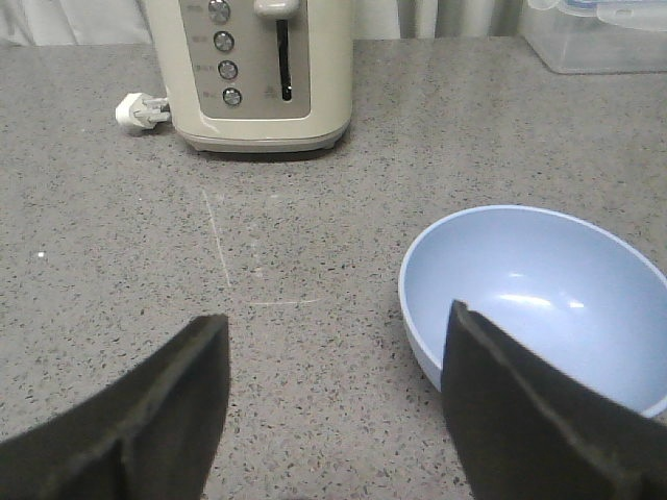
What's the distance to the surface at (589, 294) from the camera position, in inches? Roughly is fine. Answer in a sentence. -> In camera coordinates, the surface at (589, 294) has a depth of 11 in.
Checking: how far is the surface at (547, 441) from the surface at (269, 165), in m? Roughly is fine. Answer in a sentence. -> Measured in 3D, the distance from the surface at (547, 441) to the surface at (269, 165) is 0.37 m.
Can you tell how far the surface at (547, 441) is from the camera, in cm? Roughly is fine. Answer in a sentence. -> The surface at (547, 441) has a depth from the camera of 7 cm.
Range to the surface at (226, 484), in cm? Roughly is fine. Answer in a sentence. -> The camera sees the surface at (226, 484) at a depth of 24 cm.
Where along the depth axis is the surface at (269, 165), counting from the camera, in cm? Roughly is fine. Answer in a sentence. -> The surface at (269, 165) has a depth from the camera of 42 cm.
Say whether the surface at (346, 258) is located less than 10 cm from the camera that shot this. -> No
